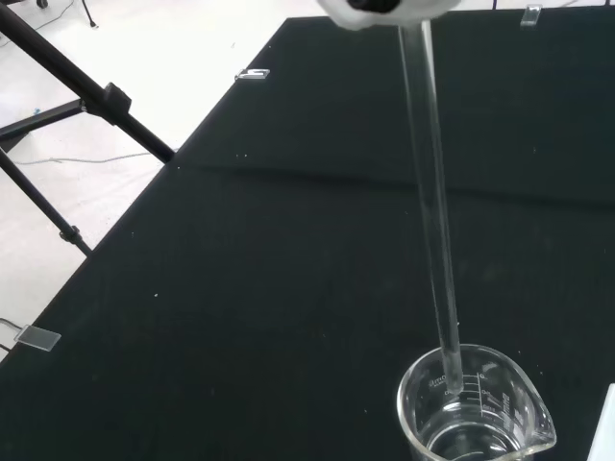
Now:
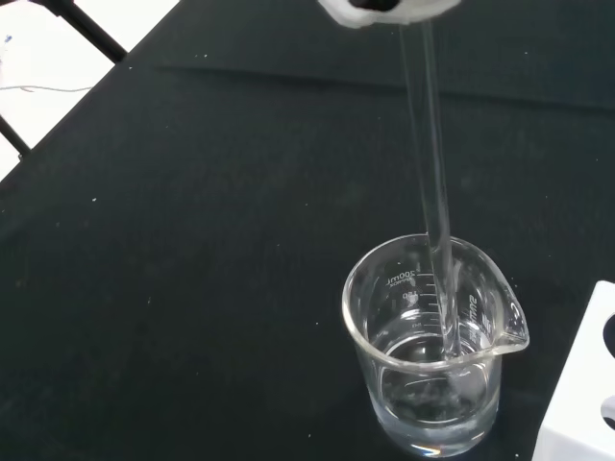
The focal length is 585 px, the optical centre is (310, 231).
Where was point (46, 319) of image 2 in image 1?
[122, 408]
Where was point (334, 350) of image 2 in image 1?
[382, 435]
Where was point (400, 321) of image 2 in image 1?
[442, 413]
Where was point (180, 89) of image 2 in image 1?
[225, 188]
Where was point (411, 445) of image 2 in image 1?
out of view
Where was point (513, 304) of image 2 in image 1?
[541, 406]
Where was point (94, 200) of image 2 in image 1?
[156, 294]
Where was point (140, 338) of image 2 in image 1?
[207, 426]
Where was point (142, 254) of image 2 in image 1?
[203, 346]
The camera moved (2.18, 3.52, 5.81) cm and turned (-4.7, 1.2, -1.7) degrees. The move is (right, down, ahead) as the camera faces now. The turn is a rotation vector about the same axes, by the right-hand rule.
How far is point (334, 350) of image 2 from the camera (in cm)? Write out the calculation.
Match in image 1: (382, 435)
Lens distortion: small
With the camera's turn undone = (382, 435) rotated by (4.7, -1.2, 1.7) degrees = (363, 384)
Disparity in y = 384 - 350 = 34 px
Pixels from centre = 384 - 231 = 153 px
Depth = (focal length · move down - pixels from centre · move ahead) / disparity = (585 · 3.52 - 153 · 5.81) / 34 = (2059.2 - 888.93) / 34 = 1170.27 / 34 = 34.4 cm
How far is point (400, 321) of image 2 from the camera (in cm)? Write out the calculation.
Match in image 1: (442, 413)
Lens distortion: small
With the camera's turn undone = (442, 413) rotated by (4.7, -1.2, 1.7) degrees = (422, 364)
Disparity in y = 364 - 321 = 43 px
Pixels from centre = 364 - 231 = 133 px
Depth = (focal length · move down - pixels from centre · move ahead) / disparity = (585 · 3.52 - 133 · 5.81) / 43 = (2059.2 - 772.73) / 43 = 1286.47 / 43 = 29.9 cm
